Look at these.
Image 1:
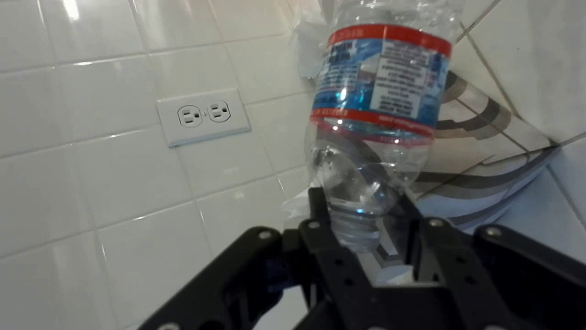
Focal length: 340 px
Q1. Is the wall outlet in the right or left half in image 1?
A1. Left.

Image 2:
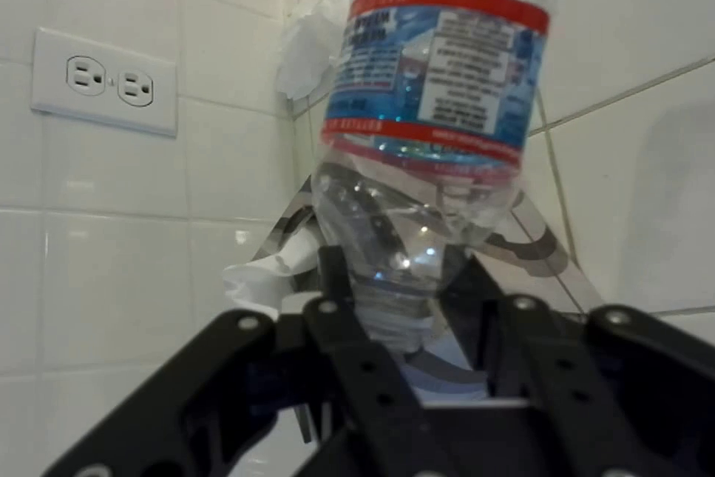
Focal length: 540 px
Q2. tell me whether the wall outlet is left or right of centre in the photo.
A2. Left.

